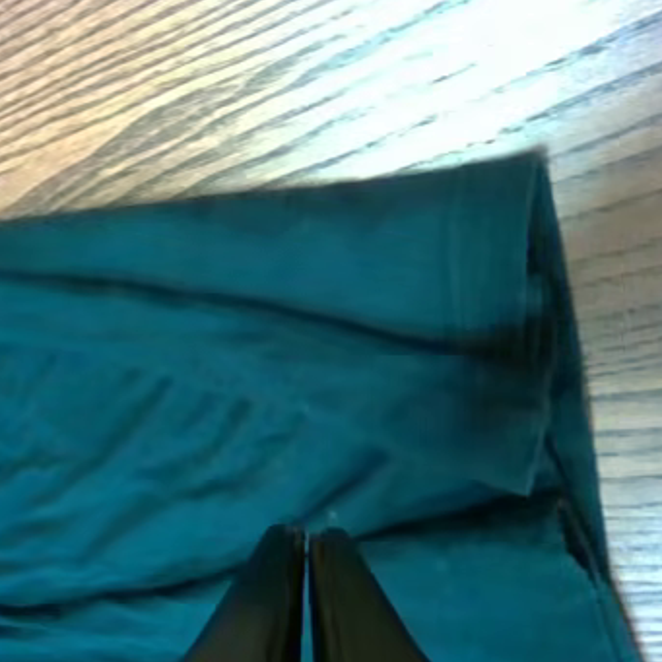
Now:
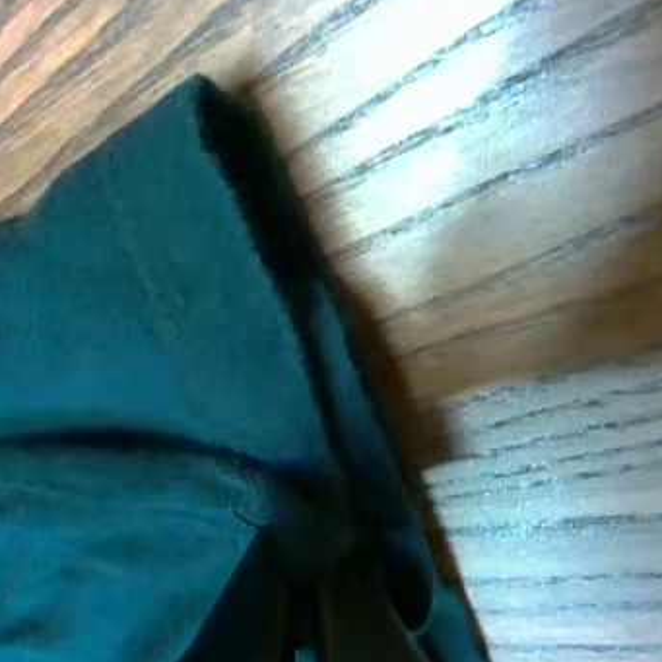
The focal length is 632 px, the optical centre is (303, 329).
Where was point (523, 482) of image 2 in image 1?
[648, 366]
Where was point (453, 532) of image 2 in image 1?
[594, 400]
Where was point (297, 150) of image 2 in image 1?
[556, 157]
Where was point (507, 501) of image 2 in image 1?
[635, 378]
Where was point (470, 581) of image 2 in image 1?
[598, 434]
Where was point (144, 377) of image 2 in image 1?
[399, 289]
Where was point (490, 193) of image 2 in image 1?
out of view
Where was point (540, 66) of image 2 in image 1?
out of view
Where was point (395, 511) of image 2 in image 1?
[565, 381]
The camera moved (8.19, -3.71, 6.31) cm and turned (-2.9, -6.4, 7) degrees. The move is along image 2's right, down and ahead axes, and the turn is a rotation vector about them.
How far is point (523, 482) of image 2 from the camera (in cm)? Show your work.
Match in image 1: (648, 366)
Lens distortion: small
Corrected for the turn = (648, 366) rotated by (2.9, 6.4, -7) degrees = (746, 286)
Disparity in x = 746 - 523 = 223 px
Pixels from centre = 746 - 303 = 443 px
Depth = (focal length × move right - pixels from centre × move ahead) / disparity = (632 × 8.19 - 443 × 6.31) / 223 = (5176.08 - 2795.33) / 223 = 2380.75 / 223 = 10.7 cm
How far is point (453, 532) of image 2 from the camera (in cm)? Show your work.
Match in image 1: (594, 400)
Lens distortion: small
Corrected for the turn = (594, 400) rotated by (2.9, 6.4, -7) degrees = (688, 329)
Disparity in x = 688 - 453 = 235 px
Pixels from centre = 688 - 303 = 385 px
Depth = (focal length × move right - pixels from centre × move ahead) / disparity = (632 × 8.19 - 385 × 6.31) / 235 = (5176.08 - 2429.35) / 235 = 2746.73 / 235 = 11.7 cm
